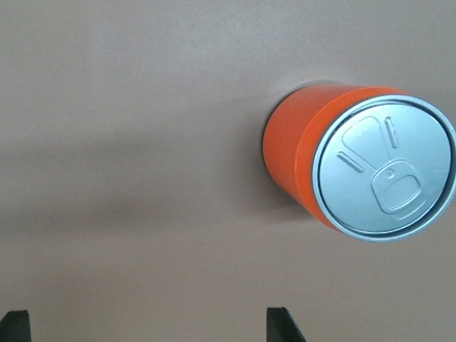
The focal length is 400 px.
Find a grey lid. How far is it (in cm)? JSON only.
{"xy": [388, 157], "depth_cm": 43.2}
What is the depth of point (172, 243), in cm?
66.9
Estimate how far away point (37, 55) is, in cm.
60.0
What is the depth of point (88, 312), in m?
0.698
